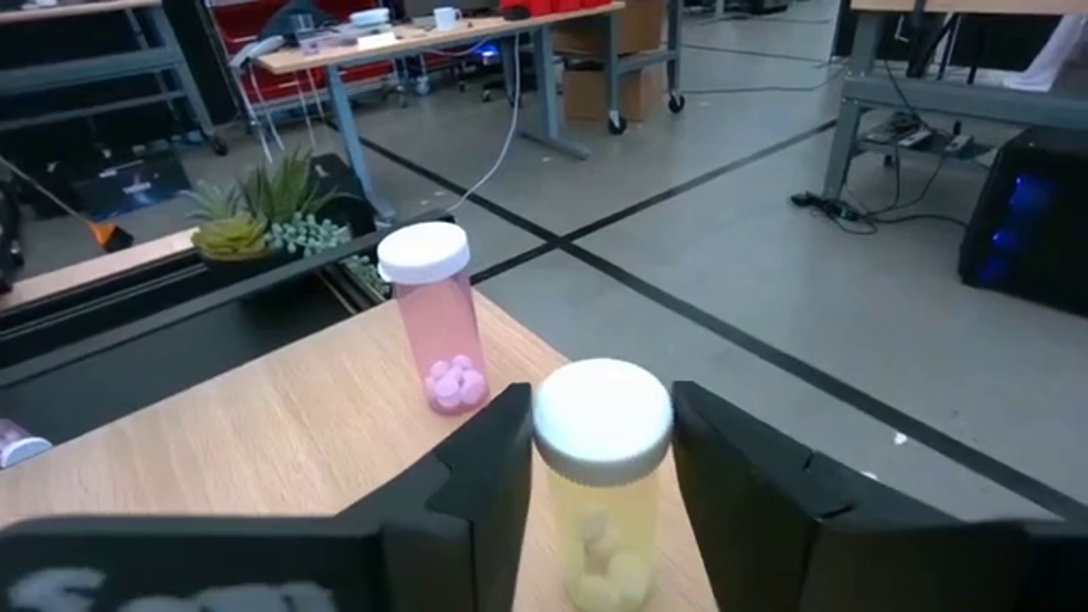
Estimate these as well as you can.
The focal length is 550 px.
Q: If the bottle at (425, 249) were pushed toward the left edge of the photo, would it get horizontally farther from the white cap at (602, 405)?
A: Yes.
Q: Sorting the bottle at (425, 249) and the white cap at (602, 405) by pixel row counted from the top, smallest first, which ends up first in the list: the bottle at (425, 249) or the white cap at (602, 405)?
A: The bottle.
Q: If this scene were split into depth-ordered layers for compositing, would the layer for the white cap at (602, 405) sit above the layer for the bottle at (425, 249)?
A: Yes.
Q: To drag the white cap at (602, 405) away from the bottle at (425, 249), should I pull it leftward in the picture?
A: No.
